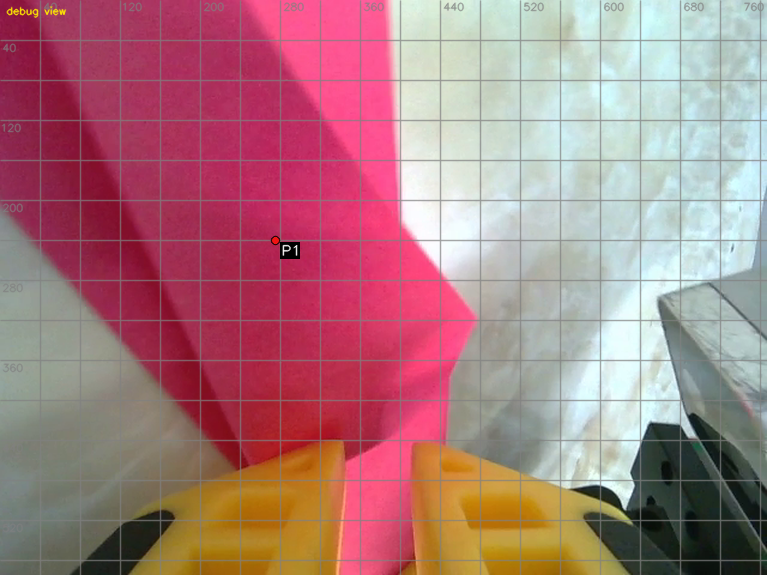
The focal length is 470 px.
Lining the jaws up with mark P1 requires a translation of 1 in to the left and 2 in up.
